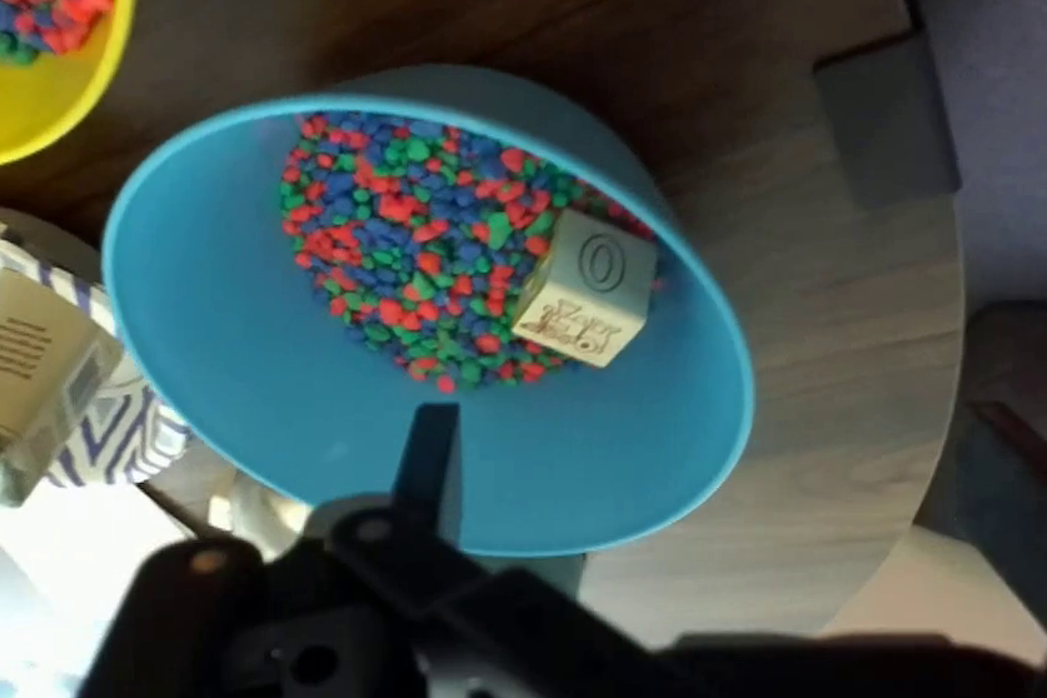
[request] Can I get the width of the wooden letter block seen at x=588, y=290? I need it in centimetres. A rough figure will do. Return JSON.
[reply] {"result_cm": 3}
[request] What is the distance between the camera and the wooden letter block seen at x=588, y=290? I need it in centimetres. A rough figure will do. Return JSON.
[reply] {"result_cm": 25}
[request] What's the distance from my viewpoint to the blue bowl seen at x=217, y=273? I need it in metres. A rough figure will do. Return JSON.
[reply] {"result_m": 0.27}
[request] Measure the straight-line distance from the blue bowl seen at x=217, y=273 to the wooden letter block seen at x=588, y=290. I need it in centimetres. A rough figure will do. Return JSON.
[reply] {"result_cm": 11}
